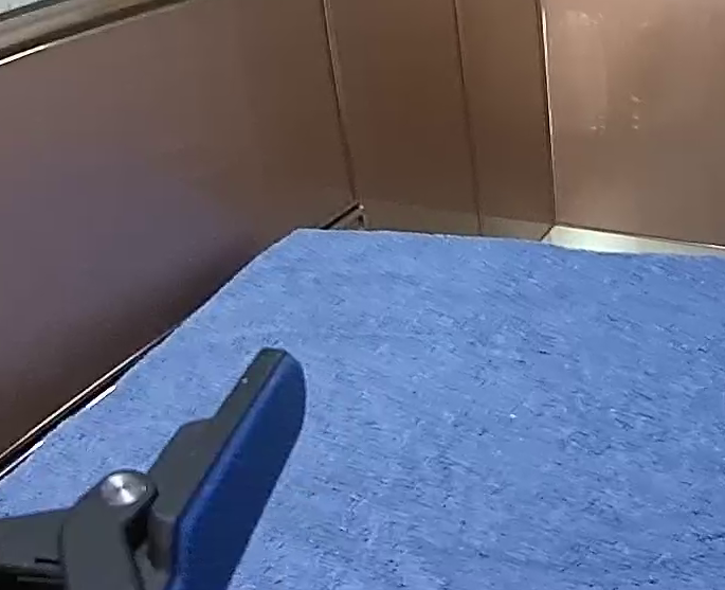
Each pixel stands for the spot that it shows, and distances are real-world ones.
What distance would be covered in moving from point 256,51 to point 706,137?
85.5cm

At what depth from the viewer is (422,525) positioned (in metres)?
0.356

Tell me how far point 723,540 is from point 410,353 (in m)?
0.265

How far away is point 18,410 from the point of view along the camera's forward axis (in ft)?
1.709

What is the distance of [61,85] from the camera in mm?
491

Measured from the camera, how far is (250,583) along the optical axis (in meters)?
0.342

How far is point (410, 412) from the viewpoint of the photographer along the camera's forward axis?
0.437 metres

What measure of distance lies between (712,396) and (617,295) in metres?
0.137

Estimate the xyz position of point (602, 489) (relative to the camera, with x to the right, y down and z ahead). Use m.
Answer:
(0.130, 0.116, 0.343)

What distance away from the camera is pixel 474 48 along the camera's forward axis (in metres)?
0.980

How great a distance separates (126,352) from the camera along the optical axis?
1.994 feet

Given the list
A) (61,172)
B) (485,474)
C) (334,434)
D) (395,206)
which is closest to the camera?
(485,474)

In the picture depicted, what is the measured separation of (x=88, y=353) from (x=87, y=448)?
14.1cm

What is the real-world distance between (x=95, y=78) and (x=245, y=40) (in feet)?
0.595

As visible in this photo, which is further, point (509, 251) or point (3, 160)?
point (509, 251)

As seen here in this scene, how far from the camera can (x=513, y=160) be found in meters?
1.170

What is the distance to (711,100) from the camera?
1010 millimetres

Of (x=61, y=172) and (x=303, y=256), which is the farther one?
(x=303, y=256)

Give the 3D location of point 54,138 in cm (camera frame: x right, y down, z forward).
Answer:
(-26.9, -11.7, 50.0)

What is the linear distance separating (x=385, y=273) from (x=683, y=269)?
262 millimetres

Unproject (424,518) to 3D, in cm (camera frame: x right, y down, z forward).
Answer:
(3.0, 12.9, 35.9)

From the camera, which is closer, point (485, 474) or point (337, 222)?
point (485, 474)

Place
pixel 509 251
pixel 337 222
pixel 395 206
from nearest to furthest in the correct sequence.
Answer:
pixel 509 251, pixel 337 222, pixel 395 206
